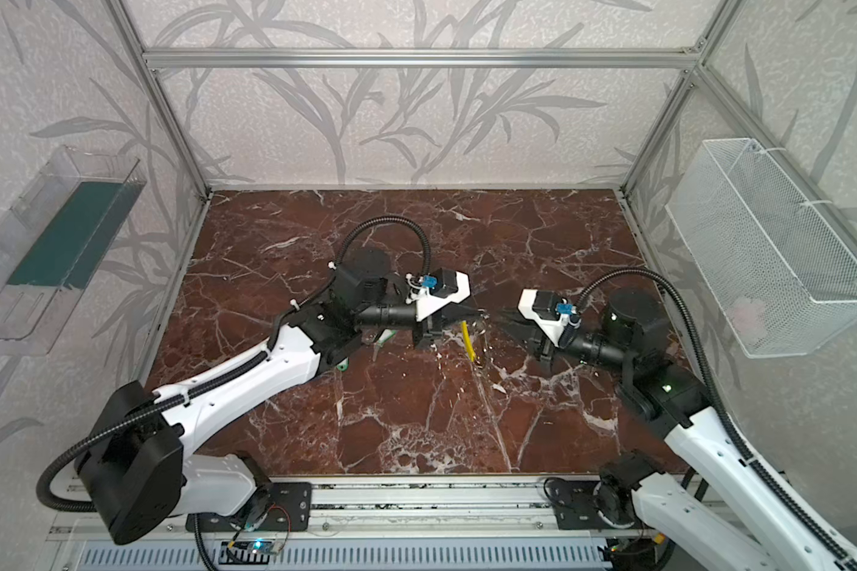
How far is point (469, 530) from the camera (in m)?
0.743
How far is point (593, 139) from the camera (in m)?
1.175
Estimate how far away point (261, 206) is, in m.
1.198
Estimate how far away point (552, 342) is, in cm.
61.9
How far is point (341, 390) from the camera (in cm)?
88.6
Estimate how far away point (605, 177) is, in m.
1.271
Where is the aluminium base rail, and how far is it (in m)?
(492, 507), 0.769 m
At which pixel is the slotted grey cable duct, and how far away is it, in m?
(89, 558), 0.712 m
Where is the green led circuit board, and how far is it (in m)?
(260, 547), 0.721 m
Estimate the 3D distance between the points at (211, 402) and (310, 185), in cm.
86.6
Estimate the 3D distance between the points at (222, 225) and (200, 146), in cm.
21.4
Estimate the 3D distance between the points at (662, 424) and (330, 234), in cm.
80.6
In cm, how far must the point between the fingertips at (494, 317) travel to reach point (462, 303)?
12.8
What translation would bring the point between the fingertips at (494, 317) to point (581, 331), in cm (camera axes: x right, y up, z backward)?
10.5, -0.5, 7.6
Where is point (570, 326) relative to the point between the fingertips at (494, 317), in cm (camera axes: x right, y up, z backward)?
7.4, 1.1, 11.3
